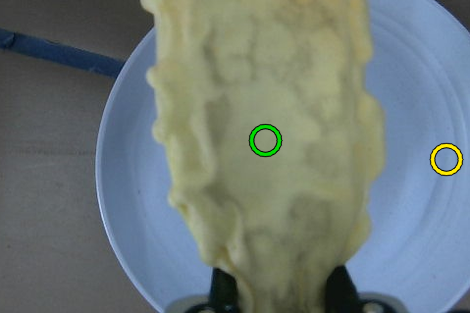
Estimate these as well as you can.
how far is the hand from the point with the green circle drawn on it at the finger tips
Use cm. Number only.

6.4

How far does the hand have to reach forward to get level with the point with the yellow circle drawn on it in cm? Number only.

8.1

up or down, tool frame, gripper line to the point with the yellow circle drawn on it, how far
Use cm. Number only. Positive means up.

2.3

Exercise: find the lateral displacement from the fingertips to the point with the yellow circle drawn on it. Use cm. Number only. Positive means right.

9.5

